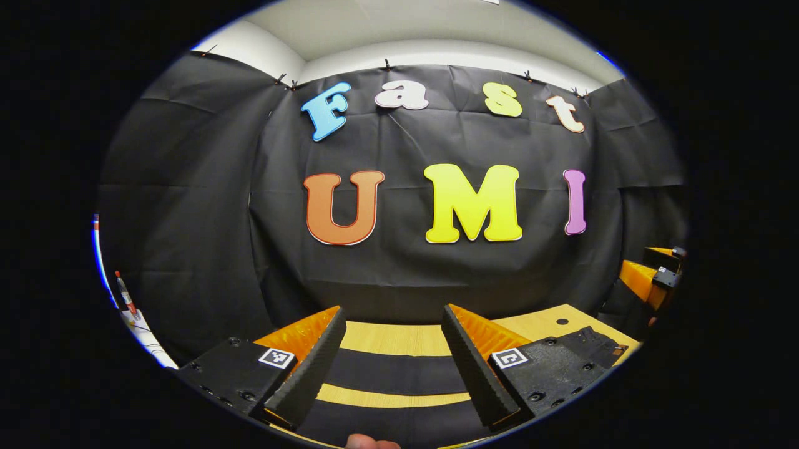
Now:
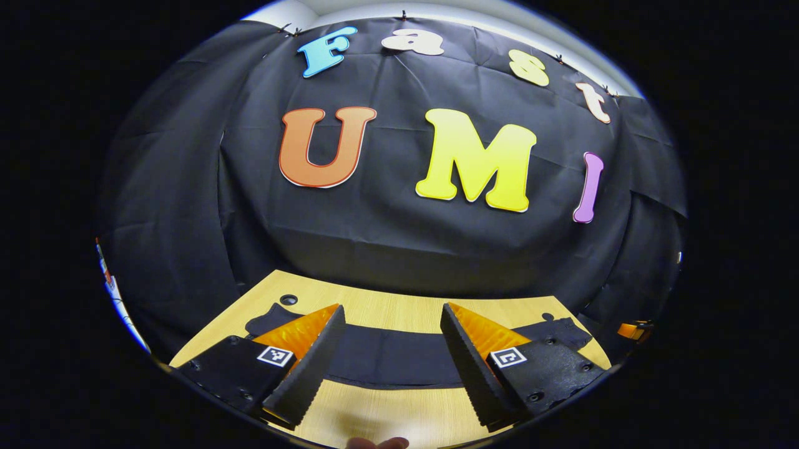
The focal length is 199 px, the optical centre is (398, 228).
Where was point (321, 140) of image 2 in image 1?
[341, 203]
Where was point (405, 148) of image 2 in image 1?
[412, 204]
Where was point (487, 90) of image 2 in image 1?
[470, 136]
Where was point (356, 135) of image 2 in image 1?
[371, 197]
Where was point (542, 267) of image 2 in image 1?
[547, 281]
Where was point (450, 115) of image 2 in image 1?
[444, 169]
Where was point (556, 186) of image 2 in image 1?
[544, 209]
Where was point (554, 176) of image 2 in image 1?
[540, 201]
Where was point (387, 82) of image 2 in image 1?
[388, 143]
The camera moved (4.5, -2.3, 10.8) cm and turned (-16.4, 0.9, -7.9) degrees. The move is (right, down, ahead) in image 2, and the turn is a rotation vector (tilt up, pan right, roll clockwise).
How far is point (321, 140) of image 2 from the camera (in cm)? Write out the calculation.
Match in image 1: (341, 203)
Lens distortion: too large to triangulate
Depth by eye: about 51.7 cm
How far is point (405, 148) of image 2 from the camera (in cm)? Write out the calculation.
Match in image 1: (412, 204)
Lens distortion: too large to triangulate
Depth by eye: about 50.6 cm
